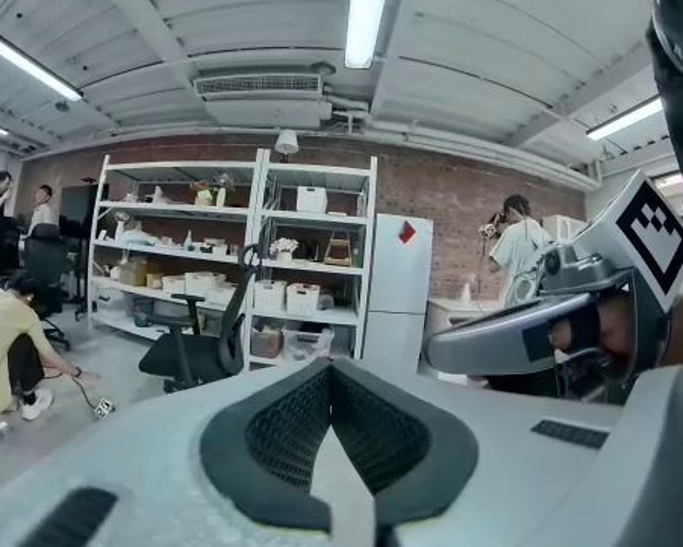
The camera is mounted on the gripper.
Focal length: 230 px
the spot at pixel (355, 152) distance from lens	249 centimeters
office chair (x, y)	(200, 338)
